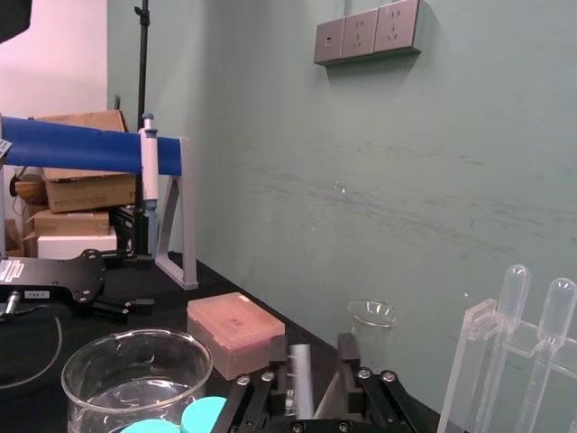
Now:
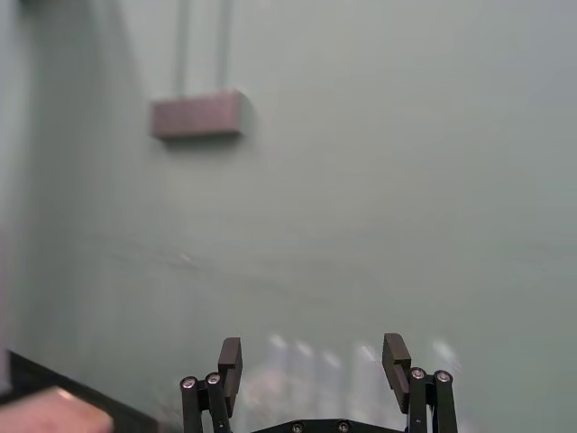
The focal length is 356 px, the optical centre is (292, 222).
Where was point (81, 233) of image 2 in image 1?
[243, 163]
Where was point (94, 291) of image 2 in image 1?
[253, 218]
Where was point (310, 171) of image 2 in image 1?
[505, 92]
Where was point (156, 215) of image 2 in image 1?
[314, 146]
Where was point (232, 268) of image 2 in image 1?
[392, 204]
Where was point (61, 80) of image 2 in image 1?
[229, 15]
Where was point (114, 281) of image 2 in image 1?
[271, 210]
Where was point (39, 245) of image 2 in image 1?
[208, 174]
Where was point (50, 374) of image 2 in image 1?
[225, 282]
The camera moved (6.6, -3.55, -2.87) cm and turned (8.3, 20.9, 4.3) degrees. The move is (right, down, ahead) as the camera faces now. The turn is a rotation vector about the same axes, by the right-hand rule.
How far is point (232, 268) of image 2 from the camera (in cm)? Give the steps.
Match in image 1: (392, 204)
Lens distortion: small
Corrected for the turn = (392, 204) rotated by (-8.3, -20.9, -4.3) degrees = (260, 254)
Disparity in x = 260 - 232 = 28 px
Pixels from centre = 260 - 292 = -32 px
Depth = (focal length * move right - pixels from centre * move ahead) / disparity = (356 * 6.6 - (-32) * (-2.87)) / 28 = (2349.6 - 91.84) / 28 = 2257.76 / 28 = 80.6 cm
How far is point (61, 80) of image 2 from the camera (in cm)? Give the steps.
Match in image 1: (229, 15)
Lens distortion: small
Corrected for the turn = (229, 15) rotated by (-8.3, -20.9, -4.3) degrees = (74, 65)
Disparity in y = 65 - 80 = -15 px
Pixels from centre = 65 - 222 = -157 px
Depth = (focal length * move down - pixels from centre * move ahead) / disparity = (356 * (-3.55) - (-157) * (-2.87)) / (-15) = (-1263.8 - 450.59) / (-15) = -1714.39 / (-15) = 114.3 cm
